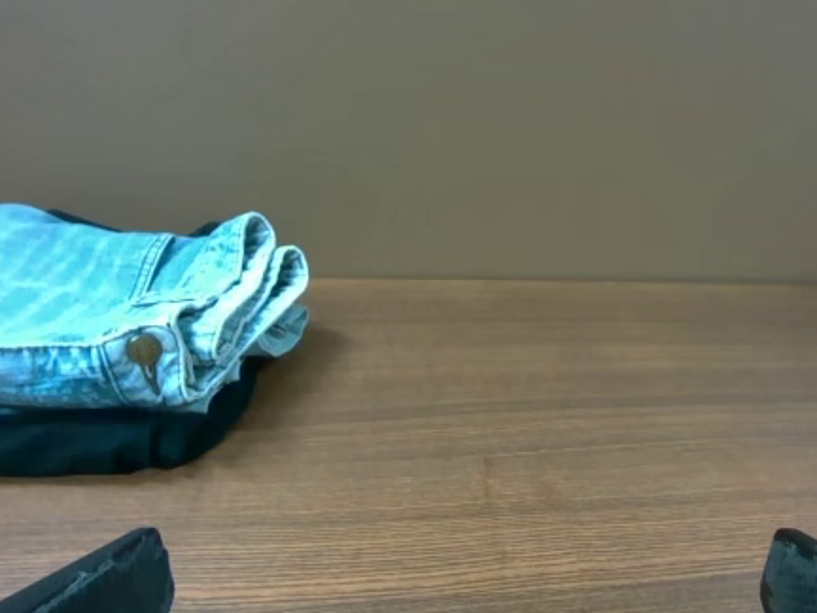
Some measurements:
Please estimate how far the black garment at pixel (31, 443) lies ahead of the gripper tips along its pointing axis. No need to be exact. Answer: Roughly 0.20 meters
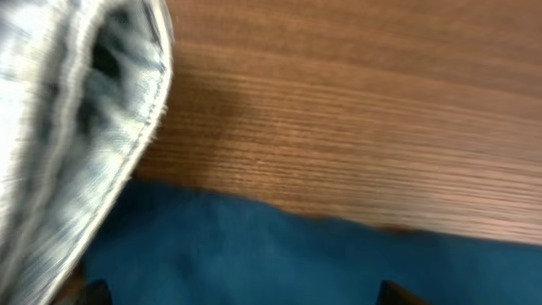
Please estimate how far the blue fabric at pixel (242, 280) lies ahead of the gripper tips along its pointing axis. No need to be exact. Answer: Roughly 0.05 meters
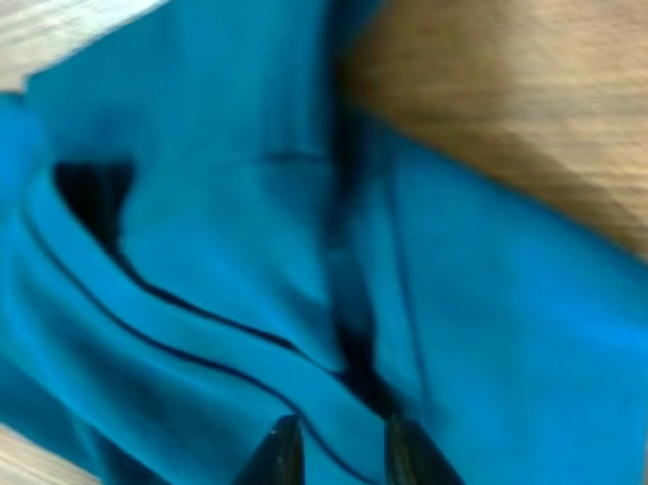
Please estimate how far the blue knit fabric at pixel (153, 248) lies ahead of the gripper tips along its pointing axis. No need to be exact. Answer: Roughly 0.08 meters
